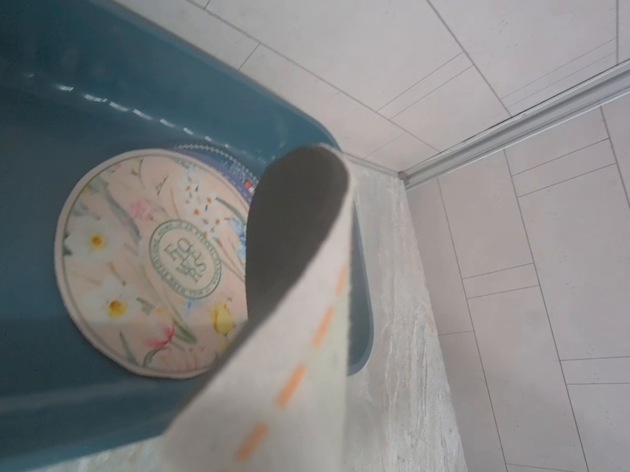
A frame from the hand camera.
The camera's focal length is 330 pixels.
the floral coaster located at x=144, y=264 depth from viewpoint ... 236 mm
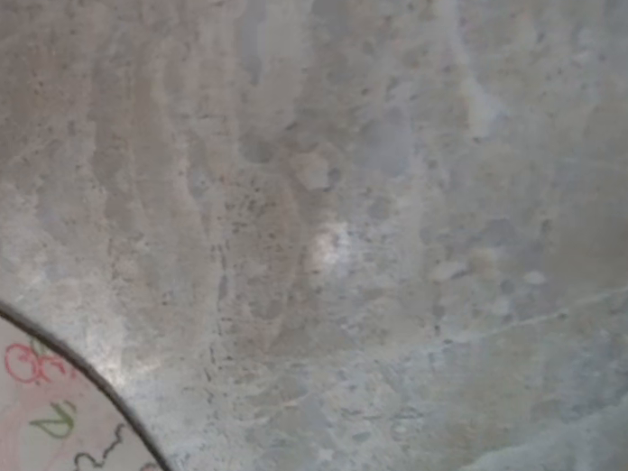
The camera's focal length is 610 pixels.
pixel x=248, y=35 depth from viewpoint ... 108 mm
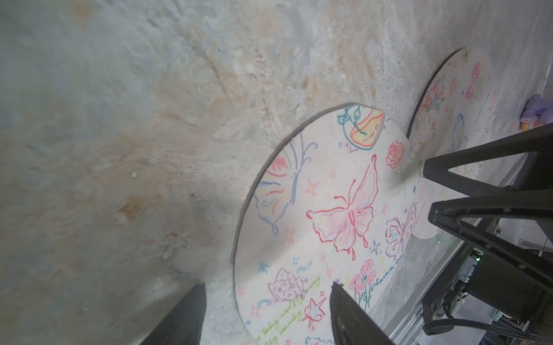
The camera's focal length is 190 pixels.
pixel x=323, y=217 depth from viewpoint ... 120 mm
